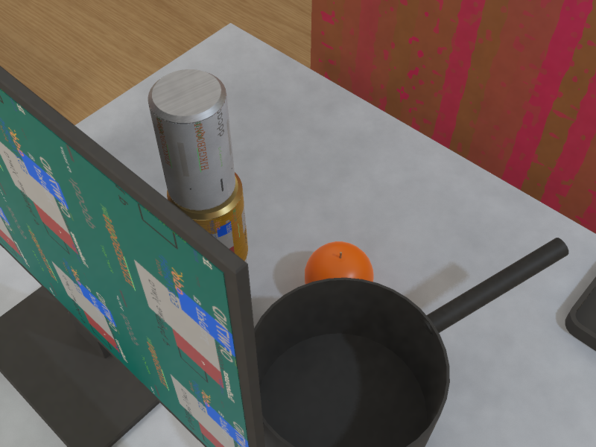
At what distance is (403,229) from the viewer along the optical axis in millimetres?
937

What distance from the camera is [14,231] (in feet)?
2.200

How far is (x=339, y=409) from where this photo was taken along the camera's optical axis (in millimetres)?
781

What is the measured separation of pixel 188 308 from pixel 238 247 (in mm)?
318

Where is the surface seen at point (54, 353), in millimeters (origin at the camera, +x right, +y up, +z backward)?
(-279, -149, -815)

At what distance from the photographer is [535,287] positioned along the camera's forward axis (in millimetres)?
882

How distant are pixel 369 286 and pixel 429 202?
10.02 inches

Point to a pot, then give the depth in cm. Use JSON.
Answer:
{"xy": [365, 359], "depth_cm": 81.7}

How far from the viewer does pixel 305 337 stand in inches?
32.65

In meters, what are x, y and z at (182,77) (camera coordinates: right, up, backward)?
(-0.099, 0.125, -0.607)

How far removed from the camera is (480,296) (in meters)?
0.729

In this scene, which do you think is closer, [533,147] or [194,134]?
[194,134]

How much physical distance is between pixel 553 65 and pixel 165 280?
872mm

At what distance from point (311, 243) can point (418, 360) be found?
0.221 metres

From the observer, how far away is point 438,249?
3.009 feet

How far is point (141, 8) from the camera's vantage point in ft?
7.812

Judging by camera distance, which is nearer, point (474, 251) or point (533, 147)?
point (474, 251)

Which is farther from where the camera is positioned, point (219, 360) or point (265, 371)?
point (265, 371)
